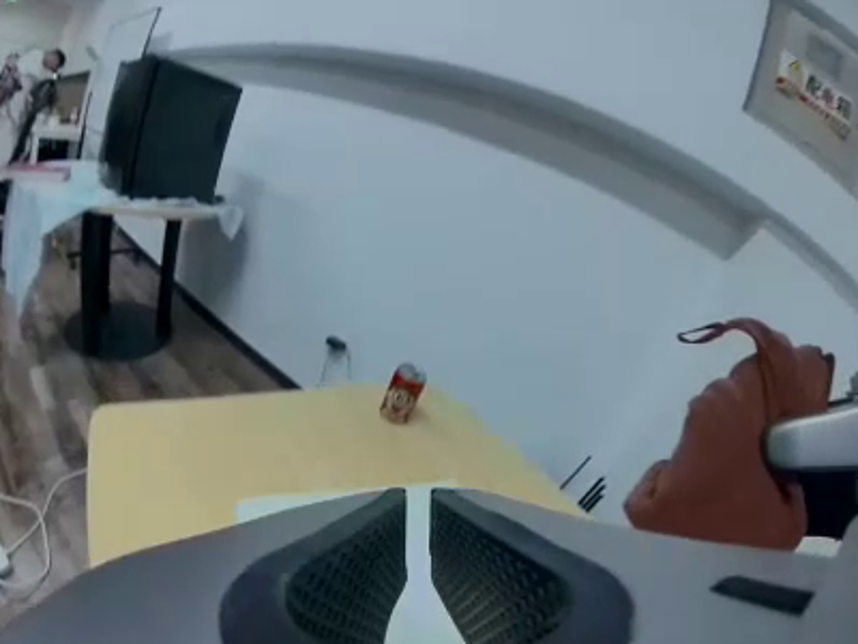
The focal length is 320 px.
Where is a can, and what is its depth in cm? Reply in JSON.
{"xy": [406, 385], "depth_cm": 49.2}
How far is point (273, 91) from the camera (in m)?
1.336
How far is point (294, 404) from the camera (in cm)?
46.3
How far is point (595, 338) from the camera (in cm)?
95.1
